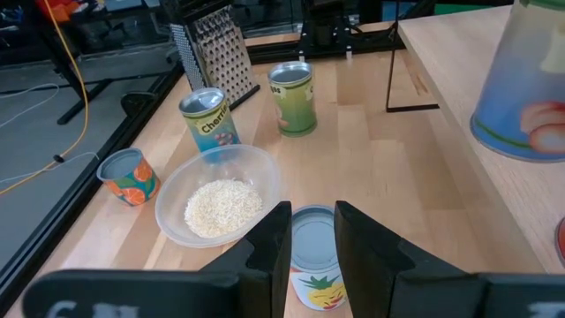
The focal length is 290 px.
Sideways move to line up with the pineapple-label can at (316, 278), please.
Roughly 1.5 centimetres to the right.
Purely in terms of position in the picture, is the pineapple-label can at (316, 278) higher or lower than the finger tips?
The pineapple-label can at (316, 278) is lower in the picture.
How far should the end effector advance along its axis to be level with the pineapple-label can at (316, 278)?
About 8.8 centimetres, forward only.
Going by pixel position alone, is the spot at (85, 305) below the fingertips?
Yes.
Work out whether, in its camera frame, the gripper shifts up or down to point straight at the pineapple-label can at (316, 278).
Down.
